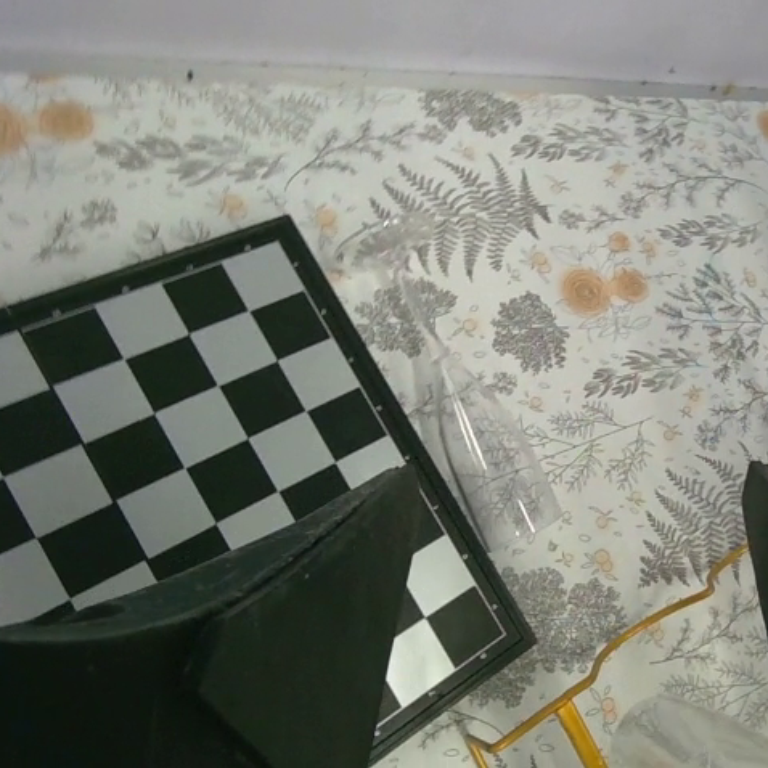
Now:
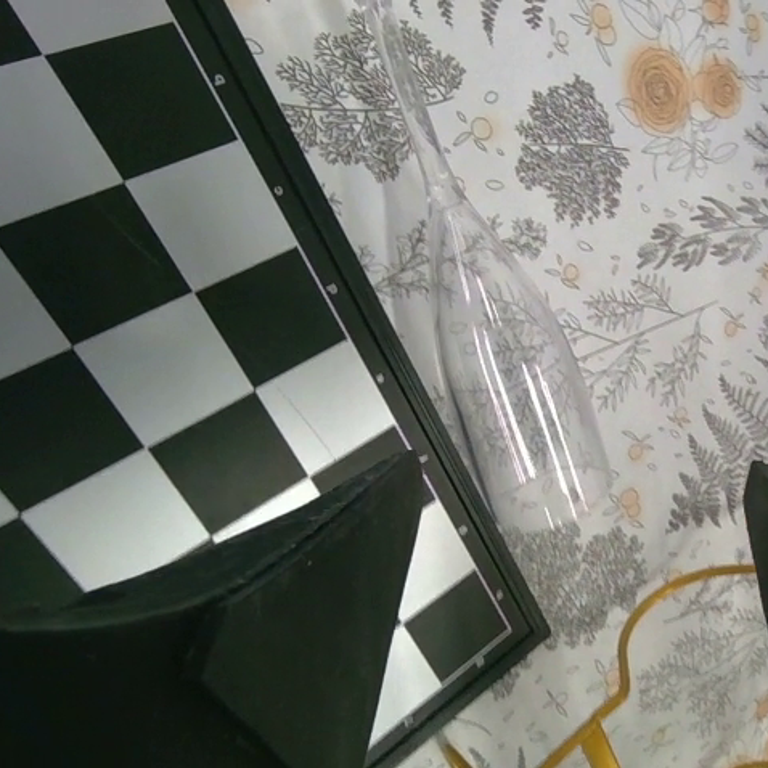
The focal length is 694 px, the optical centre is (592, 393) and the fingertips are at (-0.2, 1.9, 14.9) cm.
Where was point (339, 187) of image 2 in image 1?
[387, 362]
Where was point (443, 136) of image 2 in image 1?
[443, 331]
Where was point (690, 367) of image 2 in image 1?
[638, 462]
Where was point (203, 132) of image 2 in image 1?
[314, 336]
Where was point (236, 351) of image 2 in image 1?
[326, 441]
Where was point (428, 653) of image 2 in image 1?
[444, 642]
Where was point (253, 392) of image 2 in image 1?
[334, 464]
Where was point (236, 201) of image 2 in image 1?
[328, 366]
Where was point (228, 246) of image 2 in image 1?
[325, 387]
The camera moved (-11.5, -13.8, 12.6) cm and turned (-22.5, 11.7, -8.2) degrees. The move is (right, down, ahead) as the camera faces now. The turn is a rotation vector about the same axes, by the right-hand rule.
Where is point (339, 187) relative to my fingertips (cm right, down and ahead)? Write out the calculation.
Match in image 1: (387, 362)
Lens distortion: small
Without the rotation = (387, 362) rotated by (22.5, -11.7, 8.2) degrees = (214, 2)
Disparity in y = 2 - 187 = -185 px
Pixels from centre = 2 - 393 = -391 px
Depth = (focal length × move down - pixels from centre × move ahead) / disparity = (694 × (-13.8) - (-391) × 12.6) / (-185) = (-9577.2 - (-4926.6)) / (-185) = -4650.6 / (-185) = 25.1 cm
Right of the camera = (x - centre x) × depth / focal length = (339 - 592) × 25.1 / 694 = -9.2 cm
Down from the camera = (y - centre y) × depth / focal length = (187 - 393) × 25.1 / 694 = -7.5 cm
From the fingertips = (right, down, depth) - fingertips = (-9.2, -7.5, 25.1) - (-0.2, 1.9, 14.9) = (-9.0, -9.4, 10.2) cm
Would closing now pinch that exact spot? no
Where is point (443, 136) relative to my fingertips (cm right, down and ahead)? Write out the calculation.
Match in image 1: (443, 331)
Lens distortion: small
Without the rotation = (443, 331) rotated by (22.5, -11.7, 8.2) degrees = (287, -25)
Disparity in y = -25 - 136 = -161 px
Pixels from centre = -25 - 393 = -418 px
Depth = (focal length × move down - pixels from centre × move ahead) / disparity = (694 × (-13.8) - (-418) × 12.6) / (-161) = (-9577.2 - (-5266.8)) / (-161) = -4310.4 / (-161) = 26.8 cm
Right of the camera = (x - centre x) × depth / focal length = (443 - 592) × 26.8 / 694 = -5.8 cm
Down from the camera = (y - centre y) × depth / focal length = (136 - 393) × 26.8 / 694 = -9.9 cm
From the fingertips = (right, down, depth) - fingertips = (-5.8, -9.9, 26.8) - (-0.2, 1.9, 14.9) = (-5.6, -11.8, 11.9) cm
Would closing now pinch that exact spot? no
